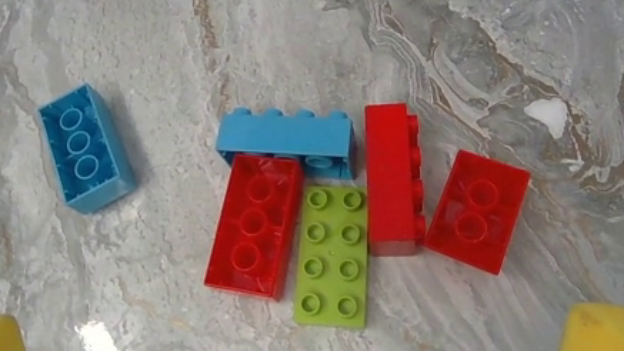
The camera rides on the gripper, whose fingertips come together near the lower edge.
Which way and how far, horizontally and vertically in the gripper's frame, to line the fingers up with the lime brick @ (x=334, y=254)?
Right by 0.9 inches / down by 3.6 inches
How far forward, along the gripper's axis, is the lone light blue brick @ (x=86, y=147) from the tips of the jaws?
7.5 inches
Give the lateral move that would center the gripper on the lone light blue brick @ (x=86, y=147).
Left by 4.1 inches
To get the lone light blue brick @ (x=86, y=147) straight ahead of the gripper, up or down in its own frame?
Down
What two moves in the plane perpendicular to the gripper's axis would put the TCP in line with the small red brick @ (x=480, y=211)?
Right by 3.3 inches / down by 2.6 inches
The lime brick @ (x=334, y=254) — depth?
10.0 inches
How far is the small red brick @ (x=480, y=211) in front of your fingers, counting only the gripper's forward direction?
5.2 inches
